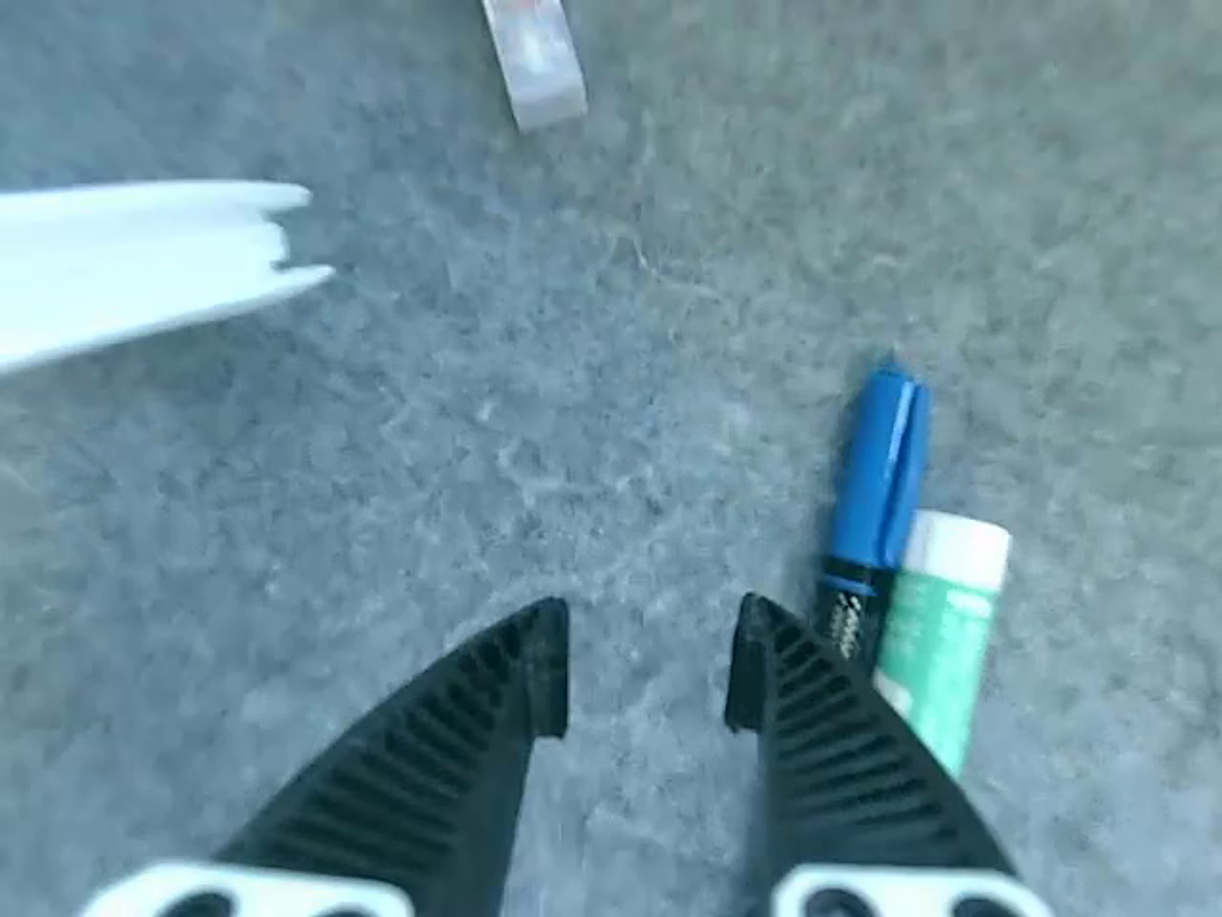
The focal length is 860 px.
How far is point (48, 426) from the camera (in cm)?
19.1
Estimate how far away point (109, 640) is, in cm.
18.7
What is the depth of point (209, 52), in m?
0.199
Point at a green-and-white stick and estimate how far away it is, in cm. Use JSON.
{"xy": [946, 619], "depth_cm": 16.8}
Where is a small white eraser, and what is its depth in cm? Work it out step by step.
Position in the image: (537, 58)
Opposite edges: (501, 67), (573, 47)
Size in the image = sqrt((573 - 501)^2 + (67 - 47)^2) = 75 px
Real size ≈ 1.6 cm
Distance = focal length * real size / size in the image = 860 * 1.6 / 75 = 18.3 cm
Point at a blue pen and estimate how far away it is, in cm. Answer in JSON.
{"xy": [877, 488], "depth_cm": 17.3}
